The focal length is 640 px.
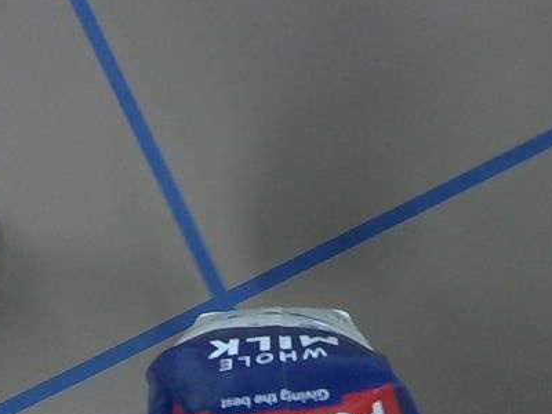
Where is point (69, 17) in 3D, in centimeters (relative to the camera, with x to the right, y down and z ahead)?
(-13.0, -12.0, 39.3)

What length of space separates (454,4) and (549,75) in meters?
0.071

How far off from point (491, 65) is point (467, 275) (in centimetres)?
12.8

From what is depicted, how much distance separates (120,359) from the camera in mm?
390

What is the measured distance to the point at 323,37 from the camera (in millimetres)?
397

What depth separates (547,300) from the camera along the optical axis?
1.306ft

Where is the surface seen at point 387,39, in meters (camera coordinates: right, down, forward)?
(0.068, -0.103, 0.398)

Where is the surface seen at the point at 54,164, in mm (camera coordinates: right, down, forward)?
(-138, -26, 391)

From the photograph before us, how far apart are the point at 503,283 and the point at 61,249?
0.882 ft

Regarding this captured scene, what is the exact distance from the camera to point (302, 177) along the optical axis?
39.5 cm

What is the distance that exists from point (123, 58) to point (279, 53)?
9.7 centimetres

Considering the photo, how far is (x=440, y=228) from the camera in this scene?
15.62 inches

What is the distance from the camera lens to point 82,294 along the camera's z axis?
15.37 inches

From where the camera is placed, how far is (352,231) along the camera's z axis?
1.298 ft

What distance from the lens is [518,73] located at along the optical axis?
0.399 metres

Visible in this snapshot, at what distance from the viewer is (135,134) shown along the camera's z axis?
39.3cm

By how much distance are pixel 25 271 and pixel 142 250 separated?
2.92 inches

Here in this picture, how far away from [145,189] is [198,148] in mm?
41
